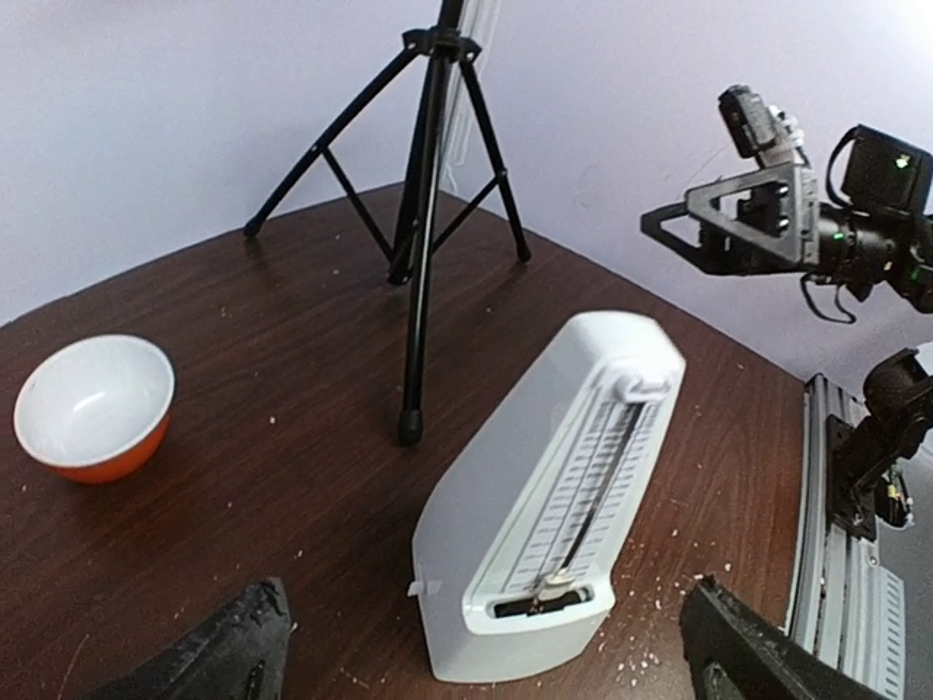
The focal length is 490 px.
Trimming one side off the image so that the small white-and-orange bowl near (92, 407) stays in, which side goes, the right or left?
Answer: right
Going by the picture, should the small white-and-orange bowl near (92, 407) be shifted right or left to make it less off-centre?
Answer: right
